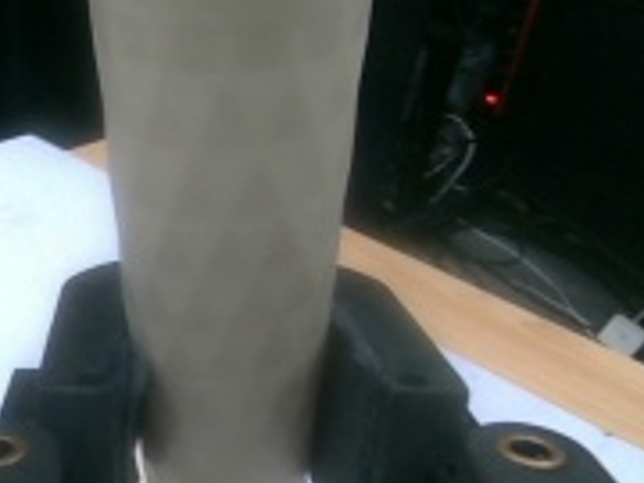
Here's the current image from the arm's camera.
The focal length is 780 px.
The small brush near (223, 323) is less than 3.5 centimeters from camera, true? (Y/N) N
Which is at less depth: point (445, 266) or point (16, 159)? Point (16, 159)
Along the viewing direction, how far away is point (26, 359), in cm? 31.7 centimeters
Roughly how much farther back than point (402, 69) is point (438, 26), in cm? 25.2 centimeters
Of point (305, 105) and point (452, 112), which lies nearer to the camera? Point (305, 105)
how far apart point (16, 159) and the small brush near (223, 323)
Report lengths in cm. 45.2 centimeters
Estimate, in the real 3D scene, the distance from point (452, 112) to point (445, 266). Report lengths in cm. 33.6 centimeters
